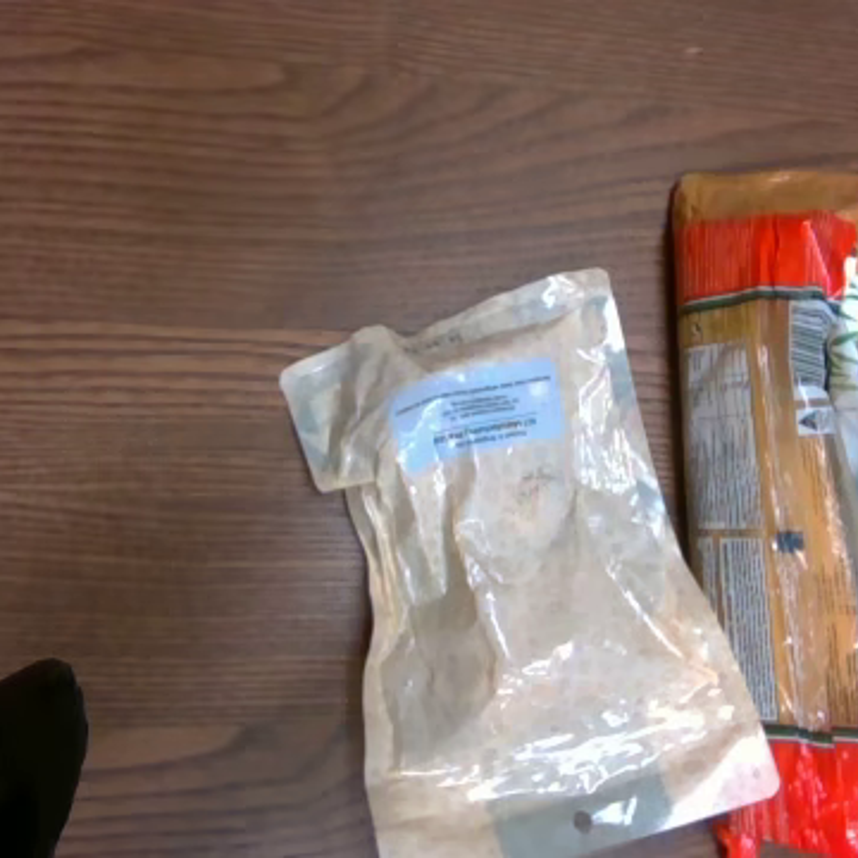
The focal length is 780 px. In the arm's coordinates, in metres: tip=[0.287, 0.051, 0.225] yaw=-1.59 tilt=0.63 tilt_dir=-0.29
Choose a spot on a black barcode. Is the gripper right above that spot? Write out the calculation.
Black barcode: pixel (811, 311)
Spot straight below the gripper: (368, 594)
Error right in the image ≈ 0.172 m
Error up in the image ≈ 0.115 m
Image right, in the arm's axes = (cos(yaw), sin(yaw)) = (cos(-1.59), sin(-1.59)) = (-0.019, -1.000)
Image up, in the arm's axes = (-sin(yaw), cos(yaw)) = (1.000, -0.019)
Move = error right × image right + error up × image up = 0.172 × (-0.019, -1.000) + 0.115 × (1.000, -0.019) = (0.112, -0.174) m
New position = tip + move = (0.287, 0.051) + (0.112, -0.174) = (0.399, -0.123) m
Distance to move = √(0.112² + (-0.174)²) = 0.207 m
Lined up (within 0.02 m)? 0.207 ≥ 0.02, so no
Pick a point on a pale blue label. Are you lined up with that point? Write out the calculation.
Pale blue label: pixel (487, 406)
Spot straight below the gripper: (368, 594)
Error right in the image ≈ 0.044 m
Error up in the image ≈ 0.076 m
Image right, in the arm's axes = (cos(yaw), sin(yaw)) = (cos(-1.59), sin(-1.59)) = (-0.019, -1.000)
Image up, in the arm's axes = (-sin(yaw), cos(yaw)) = (1.000, -0.019)
Move = error right × image right + error up × image up = 0.044 × (-0.019, -1.000) + 0.076 × (1.000, -0.019) = (0.075, -0.045) m
New position = tip + move = (0.287, 0.051) + (0.075, -0.045) = (0.362, 0.006) m
Distance to move = √(0.075² + (-0.045)²) = 0.087 m
Lined up (within 0.02 m)? 0.087 ≥ 0.02, so no
